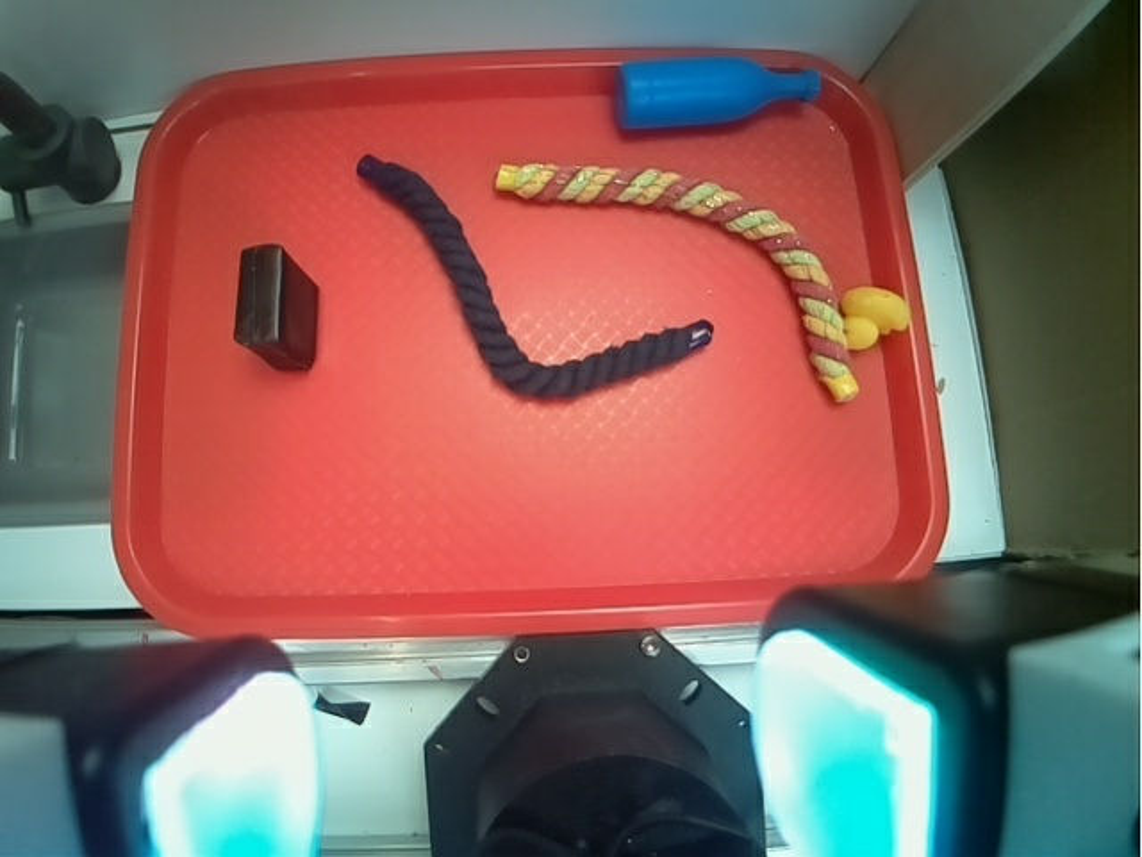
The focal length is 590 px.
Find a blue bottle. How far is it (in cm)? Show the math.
Pixel: (705, 93)
Endpoints: (716, 58), (720, 124)
Apparent size = sqrt((720 - 716)**2 + (124 - 58)**2) = 66 px
Real size ~ 3.3 cm
Depth = focal length * real size / apparent size = 590 * 3.3 / 66 = 29.5 cm
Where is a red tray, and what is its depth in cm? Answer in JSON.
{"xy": [537, 500], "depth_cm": 30.2}
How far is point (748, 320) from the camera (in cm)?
31.3
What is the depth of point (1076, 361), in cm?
25.8
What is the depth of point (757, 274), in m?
0.315
